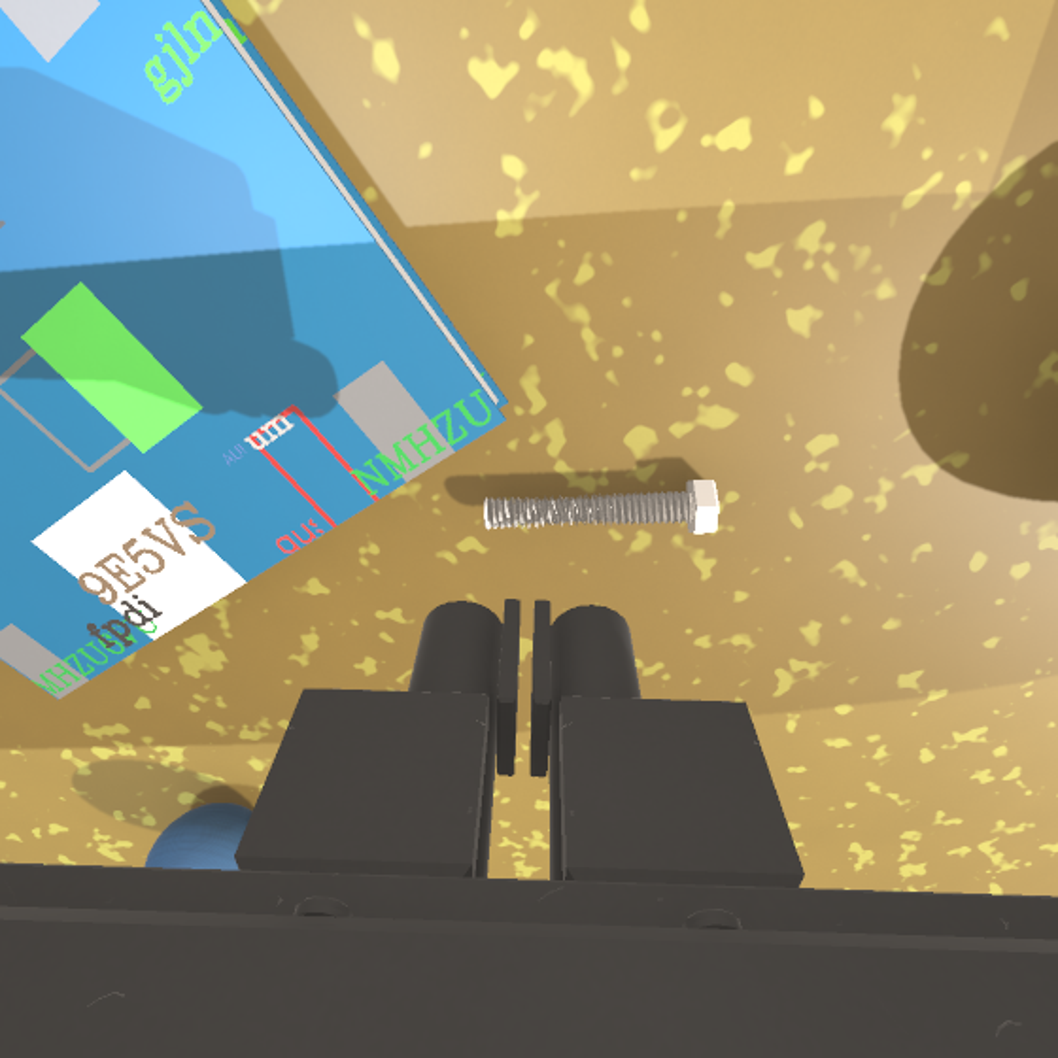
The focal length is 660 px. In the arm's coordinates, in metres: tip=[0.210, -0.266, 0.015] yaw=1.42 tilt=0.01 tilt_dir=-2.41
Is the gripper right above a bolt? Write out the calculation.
Bolt: pixel (614, 509)
Spot straight below the gripper: (533, 462)
Offset right in the image: about 0.019 m
Offset up in the image: about -0.007 m
Image right, in the arm's axes = (cos(yaw), sin(yaw)) = (cos(1.42), sin(1.42)) = (0.150, 0.989)
Image up, in the arm's axes = (-sin(yaw), cos(yaw)) = (-0.989, 0.150)
Move = offset right * image right + offset up * image up = 0.019 * (0.150, 0.989) + (-0.007) * (-0.989, 0.150) = (0.010, 0.018) m
Goal = tip + move = (0.210, -0.266) + (0.010, 0.018) = (0.220, -0.248) m
Distance to move = sqrt(0.010^2 + 0.018^2) = 0.021 m
Lined up (within 0.02 m)? 0.021 >= 0.02, so no
